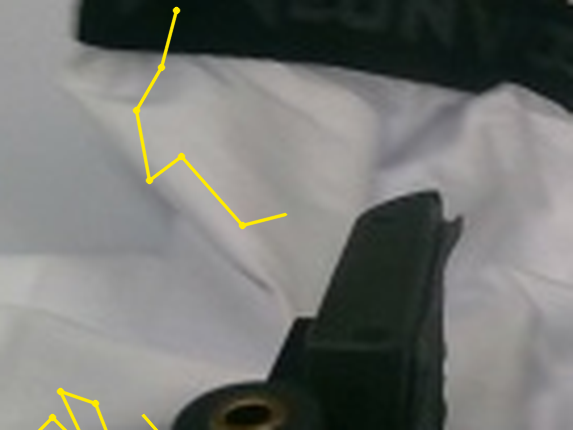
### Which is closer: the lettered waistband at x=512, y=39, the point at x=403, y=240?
the point at x=403, y=240

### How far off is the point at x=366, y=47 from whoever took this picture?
10.5 inches

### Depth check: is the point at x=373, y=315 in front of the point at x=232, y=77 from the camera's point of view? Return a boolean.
true

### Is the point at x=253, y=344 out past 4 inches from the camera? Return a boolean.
true

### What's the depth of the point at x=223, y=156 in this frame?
10.1 inches

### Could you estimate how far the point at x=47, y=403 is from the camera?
8.7 inches

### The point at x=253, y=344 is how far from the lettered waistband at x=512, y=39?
4.9 inches

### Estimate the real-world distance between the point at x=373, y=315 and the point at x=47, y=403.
6.3 inches

